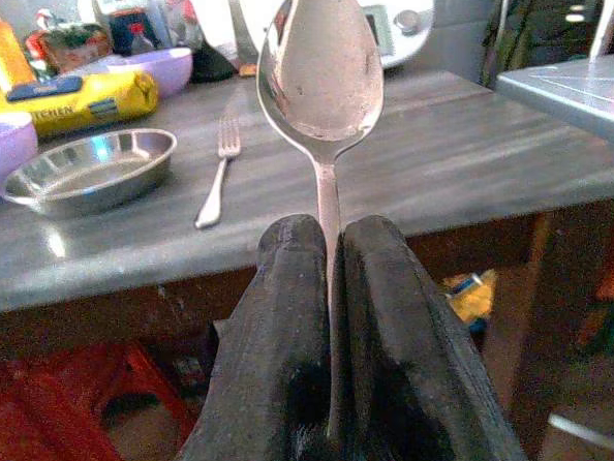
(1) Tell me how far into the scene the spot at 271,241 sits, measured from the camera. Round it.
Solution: 9cm
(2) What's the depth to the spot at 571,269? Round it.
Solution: 36cm
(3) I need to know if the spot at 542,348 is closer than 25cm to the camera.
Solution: no
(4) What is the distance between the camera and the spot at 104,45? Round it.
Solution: 74cm
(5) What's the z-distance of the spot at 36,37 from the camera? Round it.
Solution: 69cm
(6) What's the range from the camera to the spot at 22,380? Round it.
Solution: 55cm
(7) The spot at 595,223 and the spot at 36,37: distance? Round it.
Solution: 83cm
